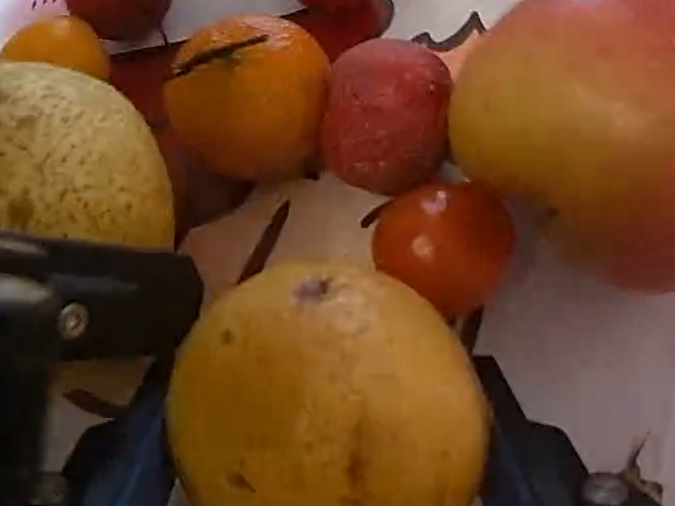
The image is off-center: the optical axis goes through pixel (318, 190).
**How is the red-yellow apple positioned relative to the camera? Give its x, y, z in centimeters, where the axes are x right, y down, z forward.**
(4.8, -1.7, 8.8)

